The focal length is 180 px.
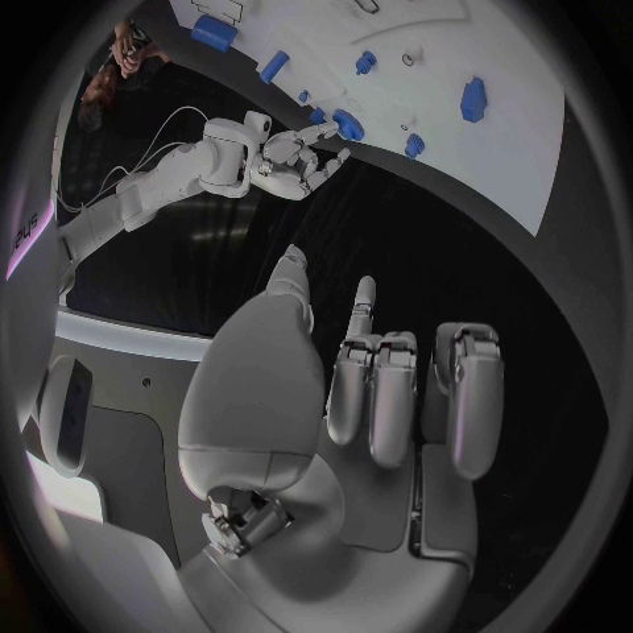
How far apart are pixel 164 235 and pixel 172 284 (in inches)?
12.34

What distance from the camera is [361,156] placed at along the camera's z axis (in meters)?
0.35

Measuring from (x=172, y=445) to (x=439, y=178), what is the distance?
1.61m

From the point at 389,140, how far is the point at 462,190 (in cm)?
12.4

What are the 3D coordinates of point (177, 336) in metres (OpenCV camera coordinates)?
(-1.189, 0.141, 1.238)

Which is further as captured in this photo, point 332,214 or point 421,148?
point 332,214

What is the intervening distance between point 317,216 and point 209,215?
70.3cm

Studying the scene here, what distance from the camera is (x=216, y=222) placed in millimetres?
1006

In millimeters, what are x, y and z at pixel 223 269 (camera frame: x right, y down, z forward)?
(-712, -283, 1229)

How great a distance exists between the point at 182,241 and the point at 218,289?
1.416ft

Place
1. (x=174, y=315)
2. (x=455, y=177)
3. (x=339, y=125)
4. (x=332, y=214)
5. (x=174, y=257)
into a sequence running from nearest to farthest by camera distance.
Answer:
(x=455, y=177) → (x=339, y=125) → (x=332, y=214) → (x=174, y=257) → (x=174, y=315)

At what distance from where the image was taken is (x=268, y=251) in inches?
56.43

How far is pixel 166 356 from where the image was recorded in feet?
3.64

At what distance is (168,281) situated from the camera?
1007mm

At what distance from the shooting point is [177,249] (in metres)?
0.94

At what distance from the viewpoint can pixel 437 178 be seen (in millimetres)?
203

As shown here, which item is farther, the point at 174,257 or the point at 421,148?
the point at 174,257

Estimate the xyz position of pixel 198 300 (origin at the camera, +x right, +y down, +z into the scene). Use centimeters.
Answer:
(-94.9, -10.4, 123.9)

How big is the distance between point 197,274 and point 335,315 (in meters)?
1.07

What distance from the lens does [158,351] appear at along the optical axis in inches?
42.66

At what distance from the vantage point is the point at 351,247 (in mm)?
655

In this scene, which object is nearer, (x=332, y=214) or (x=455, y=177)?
(x=455, y=177)

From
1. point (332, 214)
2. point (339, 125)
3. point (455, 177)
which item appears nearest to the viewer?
point (455, 177)
